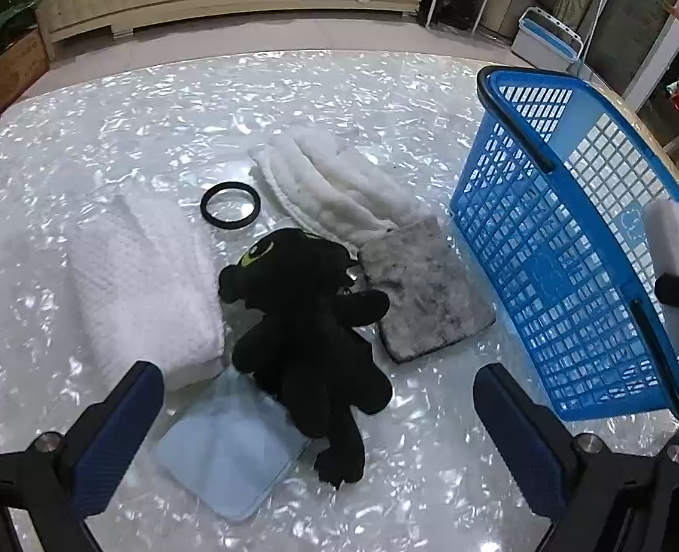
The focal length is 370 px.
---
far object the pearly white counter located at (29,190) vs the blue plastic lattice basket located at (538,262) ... pearly white counter
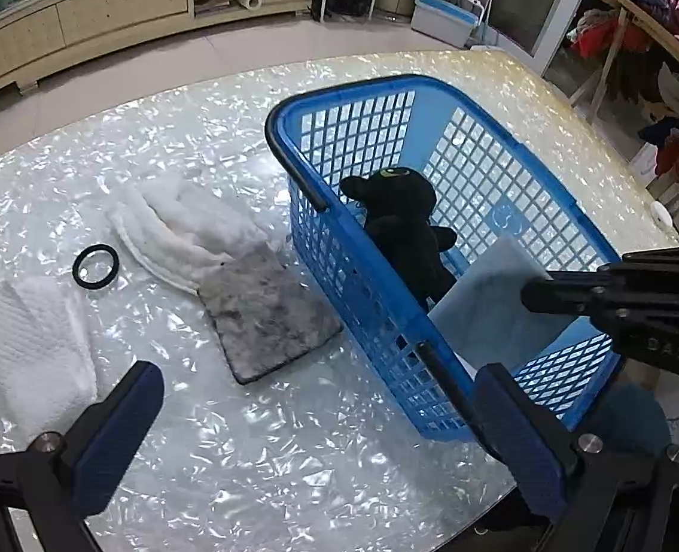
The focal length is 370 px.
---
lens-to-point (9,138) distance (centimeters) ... 84.2
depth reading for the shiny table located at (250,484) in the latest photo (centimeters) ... 22.7
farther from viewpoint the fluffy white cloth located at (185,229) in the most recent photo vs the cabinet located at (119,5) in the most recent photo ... cabinet
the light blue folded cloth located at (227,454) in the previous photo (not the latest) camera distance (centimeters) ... 19.6
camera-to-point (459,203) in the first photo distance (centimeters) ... 28.8
